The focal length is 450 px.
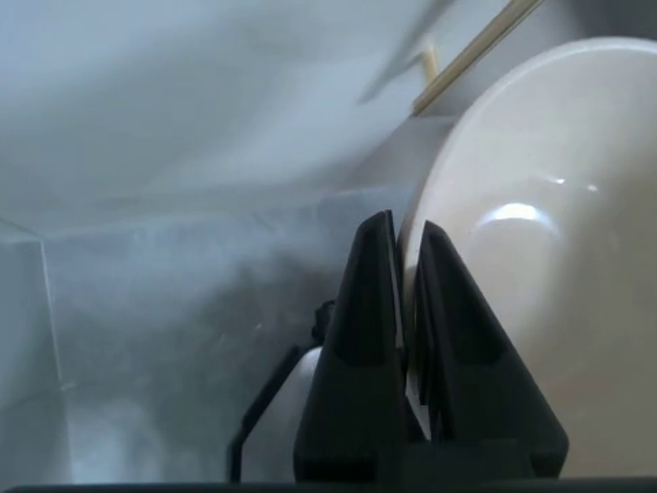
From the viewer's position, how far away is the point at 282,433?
0.579m

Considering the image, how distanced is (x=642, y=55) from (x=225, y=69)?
0.699 feet

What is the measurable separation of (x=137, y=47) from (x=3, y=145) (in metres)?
0.148

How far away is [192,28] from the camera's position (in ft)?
0.733

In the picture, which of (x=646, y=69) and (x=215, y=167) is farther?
(x=215, y=167)

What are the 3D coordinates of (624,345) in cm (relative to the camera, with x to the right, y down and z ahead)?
(11.6, 3.9, 16.5)

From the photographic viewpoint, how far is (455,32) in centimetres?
27.3

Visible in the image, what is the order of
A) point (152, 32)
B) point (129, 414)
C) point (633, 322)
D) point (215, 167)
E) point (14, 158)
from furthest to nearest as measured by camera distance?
point (129, 414) > point (215, 167) > point (14, 158) > point (152, 32) > point (633, 322)

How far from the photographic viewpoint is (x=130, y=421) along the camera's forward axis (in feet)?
2.459

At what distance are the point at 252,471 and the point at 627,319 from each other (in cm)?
52.1

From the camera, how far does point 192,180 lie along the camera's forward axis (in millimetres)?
466

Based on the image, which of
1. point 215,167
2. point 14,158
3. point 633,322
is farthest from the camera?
point 215,167

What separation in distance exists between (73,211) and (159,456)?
467mm

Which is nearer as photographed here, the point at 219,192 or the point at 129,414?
the point at 219,192

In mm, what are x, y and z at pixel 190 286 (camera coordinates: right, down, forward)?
(-236, 70, 798)

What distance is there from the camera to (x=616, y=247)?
0.553ft

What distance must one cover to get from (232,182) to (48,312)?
0.434m

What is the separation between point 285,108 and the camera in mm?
339

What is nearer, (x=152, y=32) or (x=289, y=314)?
(x=152, y=32)

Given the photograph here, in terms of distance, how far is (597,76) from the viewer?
131 mm

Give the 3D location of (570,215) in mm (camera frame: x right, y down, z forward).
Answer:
(97, -12, 172)

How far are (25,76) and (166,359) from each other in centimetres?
61.1

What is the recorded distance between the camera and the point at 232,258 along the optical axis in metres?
0.823
